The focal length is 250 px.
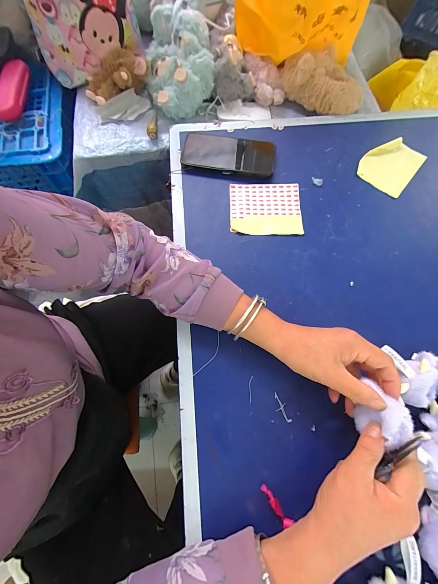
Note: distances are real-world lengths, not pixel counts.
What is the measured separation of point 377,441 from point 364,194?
0.387m

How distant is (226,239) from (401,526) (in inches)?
14.80

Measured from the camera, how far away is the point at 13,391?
0.228m

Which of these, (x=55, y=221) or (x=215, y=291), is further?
(x=215, y=291)

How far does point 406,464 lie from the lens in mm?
242

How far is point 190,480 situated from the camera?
0.301 meters

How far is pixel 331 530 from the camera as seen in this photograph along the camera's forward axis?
0.223m

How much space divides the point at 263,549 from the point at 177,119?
0.668m

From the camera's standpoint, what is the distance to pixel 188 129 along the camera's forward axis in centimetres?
47.1

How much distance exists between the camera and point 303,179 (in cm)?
44.1

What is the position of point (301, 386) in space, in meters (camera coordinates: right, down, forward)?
(0.112, 0.128, 0.335)

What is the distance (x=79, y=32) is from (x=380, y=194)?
610 millimetres

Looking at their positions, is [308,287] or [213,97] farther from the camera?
[213,97]

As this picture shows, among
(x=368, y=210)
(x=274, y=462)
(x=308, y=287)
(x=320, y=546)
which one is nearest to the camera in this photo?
(x=320, y=546)

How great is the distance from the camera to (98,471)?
0.363 m

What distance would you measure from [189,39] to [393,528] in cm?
72.6

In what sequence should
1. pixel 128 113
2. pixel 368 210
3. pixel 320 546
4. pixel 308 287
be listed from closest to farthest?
1. pixel 320 546
2. pixel 308 287
3. pixel 368 210
4. pixel 128 113

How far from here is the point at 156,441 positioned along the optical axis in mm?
778

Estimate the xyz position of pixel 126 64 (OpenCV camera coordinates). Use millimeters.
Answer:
(-182, -446, 484)

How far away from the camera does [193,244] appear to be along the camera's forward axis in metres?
0.399

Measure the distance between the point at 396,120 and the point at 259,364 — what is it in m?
0.535

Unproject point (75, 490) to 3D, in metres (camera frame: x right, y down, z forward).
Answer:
(-0.203, 0.281, 0.350)
